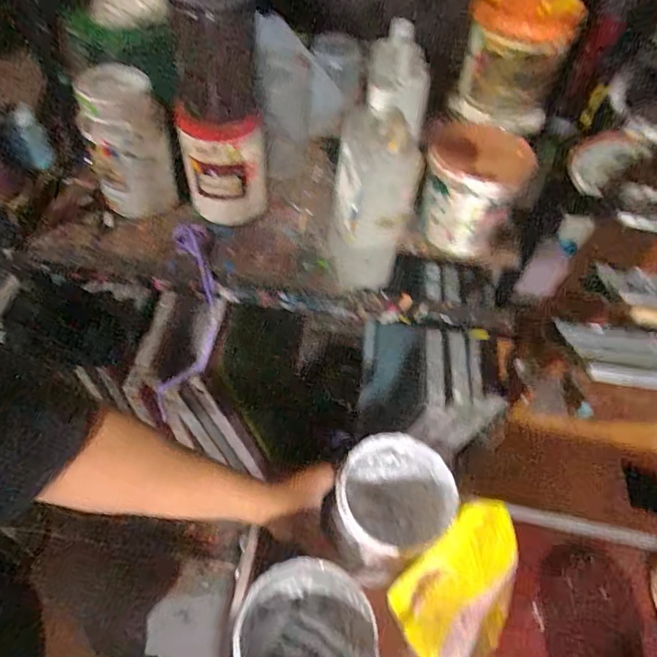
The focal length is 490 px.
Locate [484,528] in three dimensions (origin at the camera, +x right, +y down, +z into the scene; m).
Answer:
(0.117, 0.150, 0.364)

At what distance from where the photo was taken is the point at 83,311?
0.693 m

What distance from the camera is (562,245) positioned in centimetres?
73.2

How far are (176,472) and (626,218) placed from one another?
15.51 inches

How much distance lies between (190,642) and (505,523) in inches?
36.15

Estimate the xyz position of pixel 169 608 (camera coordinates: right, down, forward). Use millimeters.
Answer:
(-340, 598, 1035)

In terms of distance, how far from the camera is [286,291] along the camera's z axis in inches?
24.75

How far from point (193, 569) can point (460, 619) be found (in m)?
0.876

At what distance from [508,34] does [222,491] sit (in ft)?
1.939

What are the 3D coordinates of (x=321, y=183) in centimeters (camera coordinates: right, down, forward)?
(-1.1, -22.3, 74.3)

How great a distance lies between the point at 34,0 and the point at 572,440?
4.418 ft

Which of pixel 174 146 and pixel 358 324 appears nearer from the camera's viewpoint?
pixel 174 146

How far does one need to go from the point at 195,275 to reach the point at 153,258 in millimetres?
60

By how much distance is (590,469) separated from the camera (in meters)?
1.183

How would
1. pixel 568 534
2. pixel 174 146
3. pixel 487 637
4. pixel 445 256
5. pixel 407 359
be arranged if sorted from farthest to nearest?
pixel 407 359 → pixel 445 256 → pixel 174 146 → pixel 568 534 → pixel 487 637

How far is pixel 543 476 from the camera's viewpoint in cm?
122.9

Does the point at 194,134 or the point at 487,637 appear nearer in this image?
the point at 487,637

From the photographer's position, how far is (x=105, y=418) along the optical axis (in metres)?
0.379

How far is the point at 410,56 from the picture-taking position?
21.55 inches

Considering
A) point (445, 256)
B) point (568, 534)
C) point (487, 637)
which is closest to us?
point (487, 637)

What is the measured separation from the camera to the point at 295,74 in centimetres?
70.2

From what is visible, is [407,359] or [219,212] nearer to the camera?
[219,212]

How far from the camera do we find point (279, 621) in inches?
16.74
